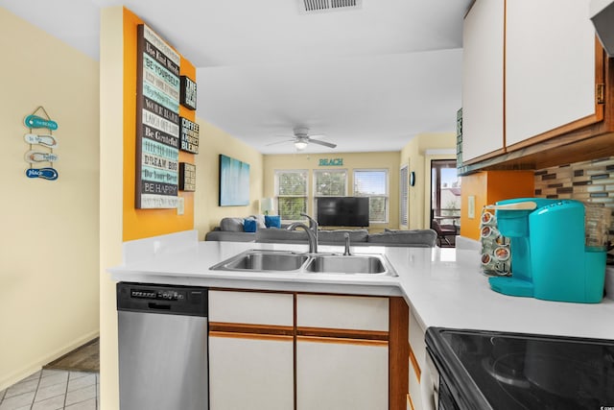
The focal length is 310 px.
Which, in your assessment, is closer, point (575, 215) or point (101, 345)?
point (575, 215)

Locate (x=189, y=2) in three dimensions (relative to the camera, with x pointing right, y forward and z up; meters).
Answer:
(-0.62, 1.62, 1.07)

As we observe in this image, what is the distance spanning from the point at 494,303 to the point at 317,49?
1836 mm

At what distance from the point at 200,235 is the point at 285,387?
12.7ft

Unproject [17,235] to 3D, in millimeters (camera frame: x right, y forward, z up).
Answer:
(-1985, 2102, -211)

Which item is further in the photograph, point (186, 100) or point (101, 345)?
point (186, 100)

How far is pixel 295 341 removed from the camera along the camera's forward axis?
1342 mm

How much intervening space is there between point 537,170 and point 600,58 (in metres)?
1.02

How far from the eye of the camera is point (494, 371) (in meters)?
0.61

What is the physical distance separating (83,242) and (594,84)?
11.0ft

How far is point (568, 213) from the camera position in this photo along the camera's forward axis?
1009 millimetres

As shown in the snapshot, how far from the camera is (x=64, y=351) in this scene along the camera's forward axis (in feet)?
8.00

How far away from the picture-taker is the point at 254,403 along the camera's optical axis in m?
1.38

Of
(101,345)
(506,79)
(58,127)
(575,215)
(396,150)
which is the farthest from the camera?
(396,150)

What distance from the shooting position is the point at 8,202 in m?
2.03

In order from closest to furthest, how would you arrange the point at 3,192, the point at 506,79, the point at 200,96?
1. the point at 506,79
2. the point at 3,192
3. the point at 200,96

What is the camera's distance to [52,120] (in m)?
2.32

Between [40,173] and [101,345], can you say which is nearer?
[101,345]

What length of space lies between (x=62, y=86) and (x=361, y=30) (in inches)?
91.9

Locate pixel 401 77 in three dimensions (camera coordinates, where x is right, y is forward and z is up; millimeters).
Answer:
(982, 3182, 1326)

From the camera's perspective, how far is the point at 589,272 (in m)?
1.02

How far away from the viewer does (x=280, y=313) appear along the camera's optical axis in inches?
53.7

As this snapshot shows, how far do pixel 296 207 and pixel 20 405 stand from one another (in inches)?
251
